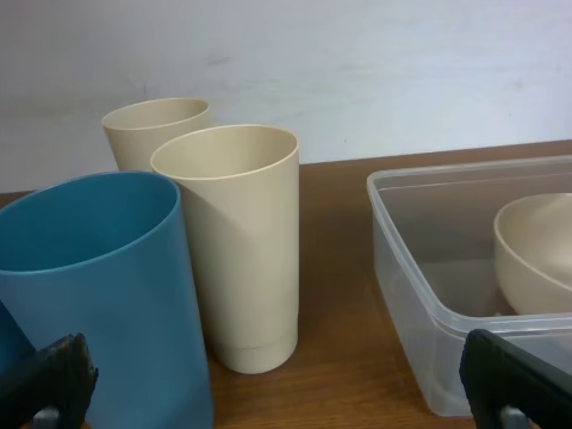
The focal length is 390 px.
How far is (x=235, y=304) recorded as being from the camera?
258mm

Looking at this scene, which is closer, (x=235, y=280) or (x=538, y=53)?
(x=235, y=280)

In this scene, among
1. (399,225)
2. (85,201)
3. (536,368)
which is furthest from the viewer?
(399,225)

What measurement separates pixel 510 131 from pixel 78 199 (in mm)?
666

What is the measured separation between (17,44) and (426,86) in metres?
0.600

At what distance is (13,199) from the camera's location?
1.944 ft

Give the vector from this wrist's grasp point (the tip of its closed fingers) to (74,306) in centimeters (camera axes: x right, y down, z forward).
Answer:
(-8.9, 0.6, 6.8)

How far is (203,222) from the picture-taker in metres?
0.223

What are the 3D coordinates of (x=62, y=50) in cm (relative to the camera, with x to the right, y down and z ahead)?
(-31.7, -23.2, 54.1)

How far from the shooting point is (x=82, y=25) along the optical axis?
530mm

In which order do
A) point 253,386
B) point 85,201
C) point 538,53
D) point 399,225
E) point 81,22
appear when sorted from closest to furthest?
point 85,201 < point 253,386 < point 399,225 < point 81,22 < point 538,53

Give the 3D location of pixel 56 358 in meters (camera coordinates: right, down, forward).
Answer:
(-0.048, 0.030, 0.080)

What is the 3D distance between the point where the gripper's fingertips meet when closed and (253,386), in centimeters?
21.0

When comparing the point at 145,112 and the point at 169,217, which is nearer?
the point at 169,217

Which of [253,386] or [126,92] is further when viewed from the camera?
[126,92]

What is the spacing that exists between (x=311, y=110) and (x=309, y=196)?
0.156m

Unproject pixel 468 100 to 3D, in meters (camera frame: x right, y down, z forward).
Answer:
(0.293, -0.182, 0.620)

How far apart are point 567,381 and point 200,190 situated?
7.01 inches

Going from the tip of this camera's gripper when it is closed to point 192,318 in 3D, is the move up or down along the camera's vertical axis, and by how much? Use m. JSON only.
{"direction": "down", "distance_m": 0.023}

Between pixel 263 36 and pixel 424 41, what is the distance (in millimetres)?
238

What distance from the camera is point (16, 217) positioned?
210mm

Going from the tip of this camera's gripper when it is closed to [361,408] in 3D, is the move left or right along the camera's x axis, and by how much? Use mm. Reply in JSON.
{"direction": "right", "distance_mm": 53}

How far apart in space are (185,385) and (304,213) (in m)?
0.307

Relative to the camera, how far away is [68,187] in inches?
8.99

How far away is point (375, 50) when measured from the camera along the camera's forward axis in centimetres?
57.5

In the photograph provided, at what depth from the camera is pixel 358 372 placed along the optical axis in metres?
0.288

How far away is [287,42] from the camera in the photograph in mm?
561
